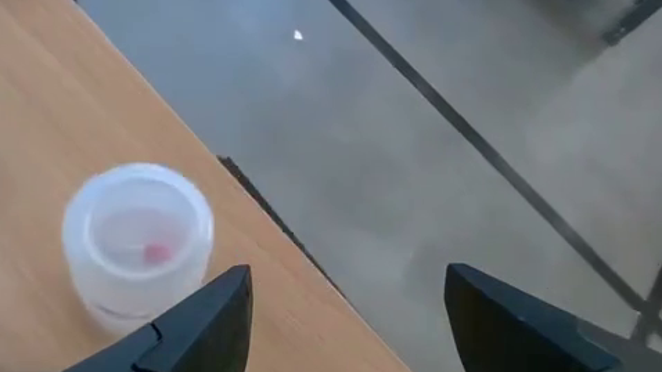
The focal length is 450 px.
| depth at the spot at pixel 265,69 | 1.44 meters. |
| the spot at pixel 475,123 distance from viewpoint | 1.70 meters. |
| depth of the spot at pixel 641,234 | 1.80 meters. |
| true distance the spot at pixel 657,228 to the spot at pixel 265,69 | 1.68 meters. |
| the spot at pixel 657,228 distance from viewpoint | 1.85 meters. |
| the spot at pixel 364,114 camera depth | 1.52 meters. |
